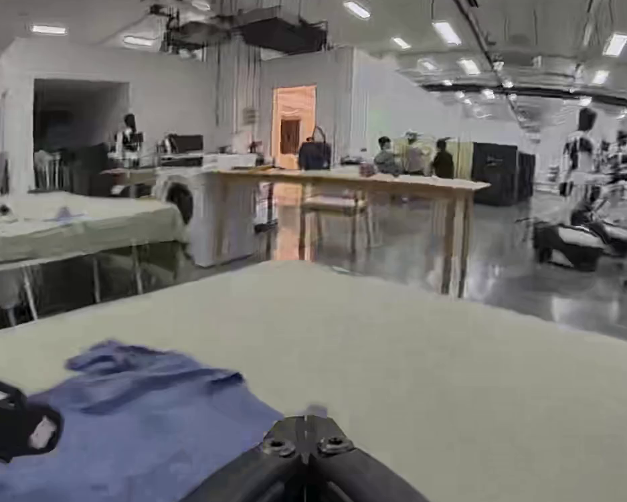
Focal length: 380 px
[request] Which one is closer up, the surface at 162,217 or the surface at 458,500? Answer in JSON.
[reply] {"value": "surface at 458,500"}
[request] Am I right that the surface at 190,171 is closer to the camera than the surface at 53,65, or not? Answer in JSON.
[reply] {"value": true}
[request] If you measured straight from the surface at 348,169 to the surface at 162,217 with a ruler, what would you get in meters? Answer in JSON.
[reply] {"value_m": 1.13}
